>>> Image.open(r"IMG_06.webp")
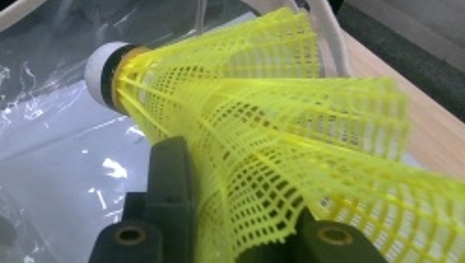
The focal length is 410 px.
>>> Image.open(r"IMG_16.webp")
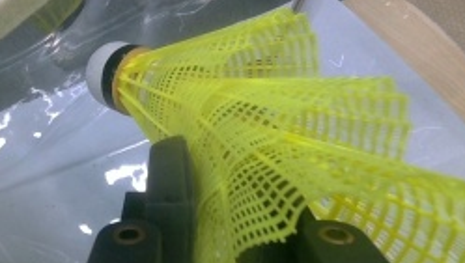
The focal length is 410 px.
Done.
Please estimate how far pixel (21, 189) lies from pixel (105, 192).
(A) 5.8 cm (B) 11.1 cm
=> (A) 5.8 cm
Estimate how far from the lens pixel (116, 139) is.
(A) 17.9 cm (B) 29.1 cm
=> (B) 29.1 cm
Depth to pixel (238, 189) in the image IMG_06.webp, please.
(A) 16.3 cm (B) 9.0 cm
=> (B) 9.0 cm
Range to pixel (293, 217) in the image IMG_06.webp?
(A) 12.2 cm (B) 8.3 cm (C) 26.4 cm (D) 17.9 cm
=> (B) 8.3 cm
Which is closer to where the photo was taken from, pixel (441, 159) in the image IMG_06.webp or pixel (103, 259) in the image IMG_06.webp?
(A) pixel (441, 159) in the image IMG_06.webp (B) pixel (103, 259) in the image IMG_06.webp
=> (B) pixel (103, 259) in the image IMG_06.webp
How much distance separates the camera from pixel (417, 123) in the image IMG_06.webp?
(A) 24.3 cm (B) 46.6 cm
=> (B) 46.6 cm
